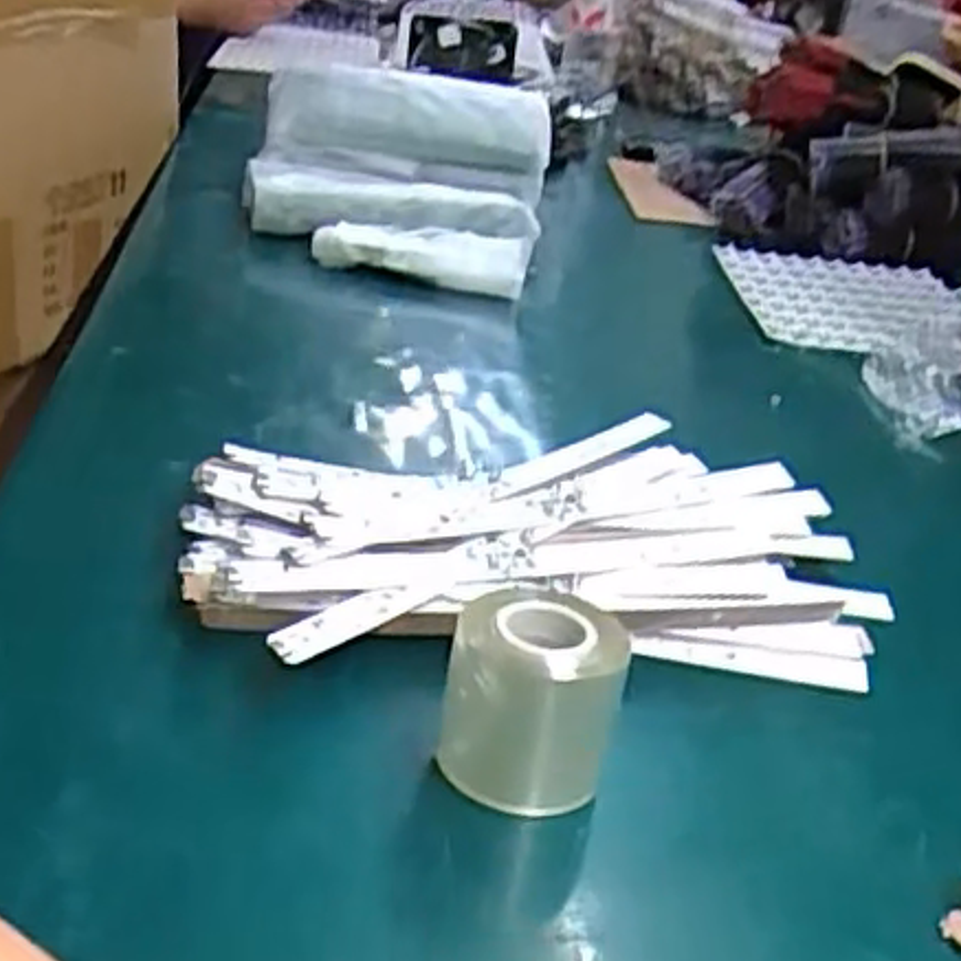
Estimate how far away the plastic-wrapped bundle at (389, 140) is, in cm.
117.6
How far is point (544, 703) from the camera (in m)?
0.458
